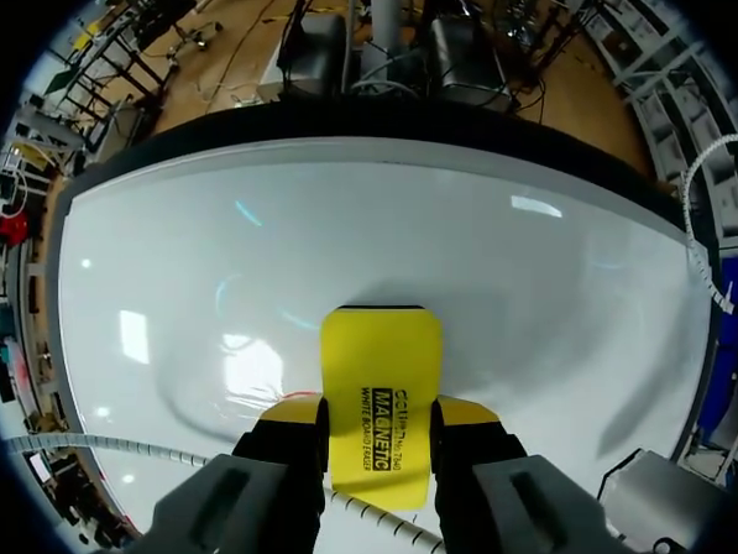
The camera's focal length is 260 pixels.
The surface at (317, 362) lies at a distance from the surface at (501, 199) of about 133 mm.
From the viewpoint of this photo, the surface at (299, 228) is 131 mm away.
The photo places the surface at (432, 198) at a depth of 128 mm.
Relative to the camera, the surface at (501, 199) sits at a depth of 126 mm.
The surface at (225, 207) appears at a camera distance of 135 mm.
From where the picture was taken, the surface at (420, 153) is about 130 mm away.
From the viewpoint of this photo, the surface at (317, 362) is 128 mm away.
In this image, the depth of the surface at (176, 272) is roughly 136 mm.
